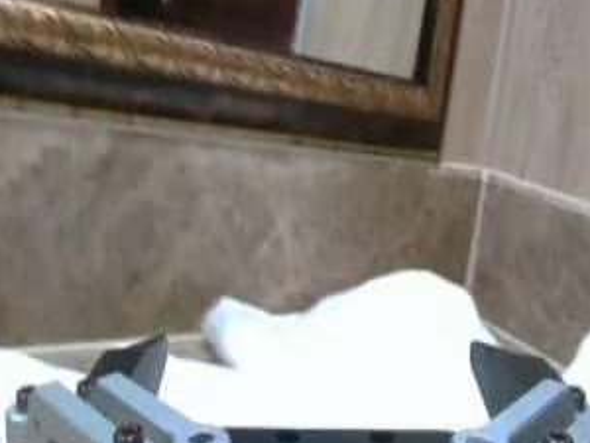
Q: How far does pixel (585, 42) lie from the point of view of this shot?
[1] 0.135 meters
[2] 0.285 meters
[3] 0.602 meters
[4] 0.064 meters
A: 3
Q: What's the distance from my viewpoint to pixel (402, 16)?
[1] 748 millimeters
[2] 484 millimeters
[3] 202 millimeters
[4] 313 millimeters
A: 1
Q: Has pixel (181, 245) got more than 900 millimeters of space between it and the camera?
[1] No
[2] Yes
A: 1
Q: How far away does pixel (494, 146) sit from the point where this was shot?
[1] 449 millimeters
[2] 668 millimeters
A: 2
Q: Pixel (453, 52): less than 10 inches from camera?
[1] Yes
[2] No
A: 2
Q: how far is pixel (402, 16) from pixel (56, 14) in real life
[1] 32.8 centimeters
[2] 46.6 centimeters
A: 2
